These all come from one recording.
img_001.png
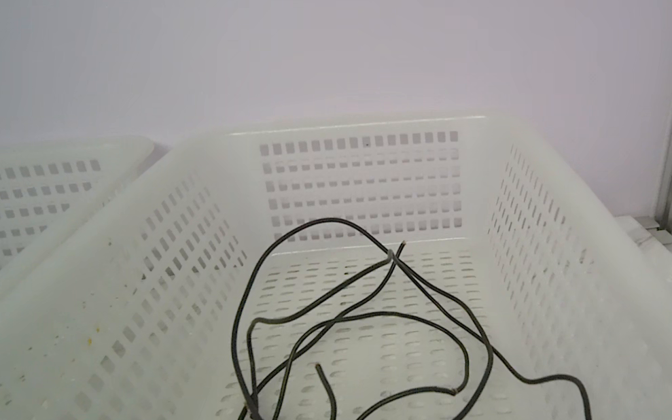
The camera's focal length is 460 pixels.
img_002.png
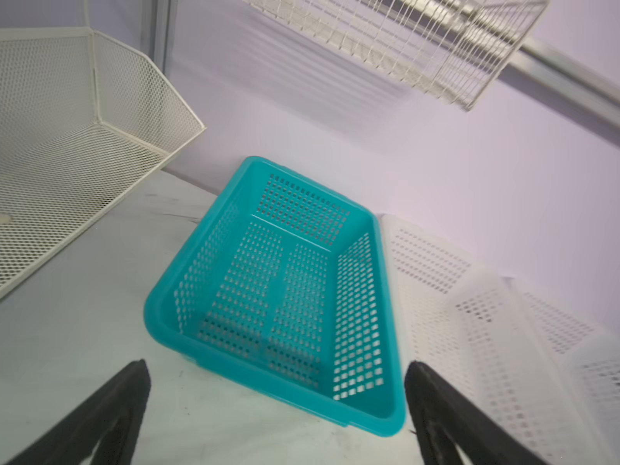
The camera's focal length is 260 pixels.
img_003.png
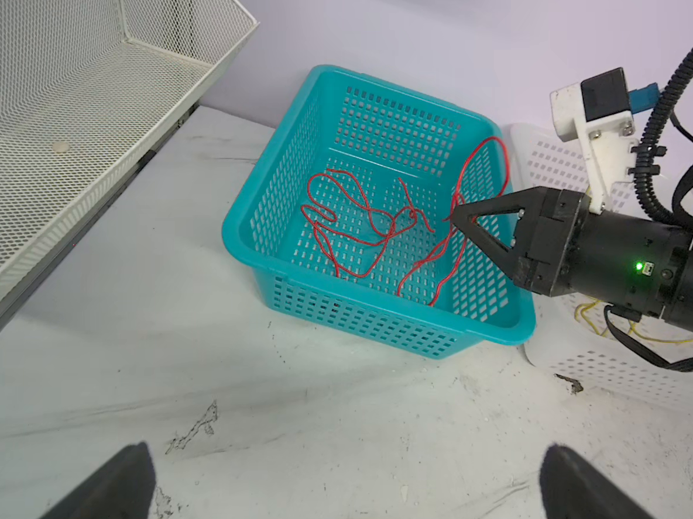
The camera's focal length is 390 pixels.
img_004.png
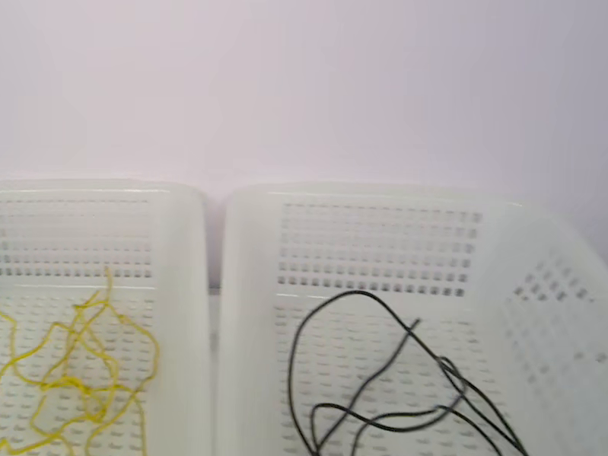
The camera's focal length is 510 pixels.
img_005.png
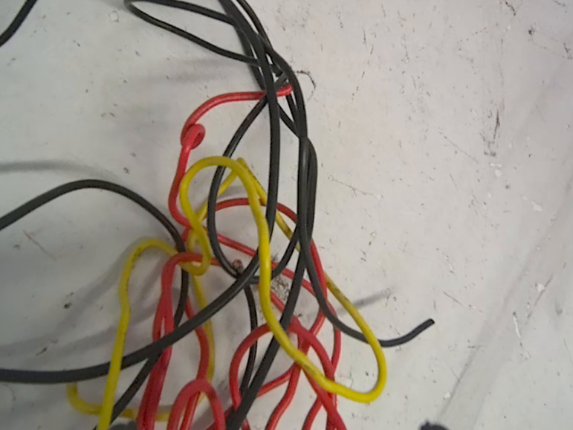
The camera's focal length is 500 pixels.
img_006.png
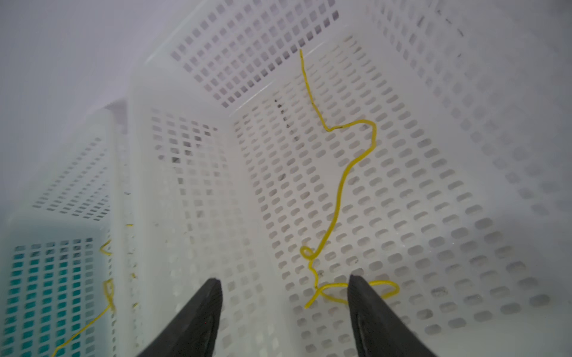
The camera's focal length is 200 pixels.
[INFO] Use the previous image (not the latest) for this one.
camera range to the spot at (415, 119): 26.7 cm.
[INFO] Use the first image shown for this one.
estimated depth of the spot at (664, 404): 12.7 cm.
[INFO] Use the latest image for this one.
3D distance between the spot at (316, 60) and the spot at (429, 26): 11.0 cm.
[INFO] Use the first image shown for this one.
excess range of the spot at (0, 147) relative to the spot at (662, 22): 7.5 cm.
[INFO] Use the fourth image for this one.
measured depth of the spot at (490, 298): 53.3 cm.
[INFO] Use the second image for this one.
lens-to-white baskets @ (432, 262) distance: 56.9 cm.
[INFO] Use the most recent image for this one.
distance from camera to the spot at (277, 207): 21.1 cm.
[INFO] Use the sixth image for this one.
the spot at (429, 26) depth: 14.0 cm.
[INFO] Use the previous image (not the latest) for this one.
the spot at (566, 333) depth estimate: 29.3 cm.
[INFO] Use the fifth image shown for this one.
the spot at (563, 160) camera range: 33.6 cm.
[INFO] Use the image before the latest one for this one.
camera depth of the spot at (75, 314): 16.3 cm.
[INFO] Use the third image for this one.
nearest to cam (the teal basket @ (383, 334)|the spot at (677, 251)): The spot at (677, 251).
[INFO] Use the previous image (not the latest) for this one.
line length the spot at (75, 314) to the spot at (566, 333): 26.3 cm.
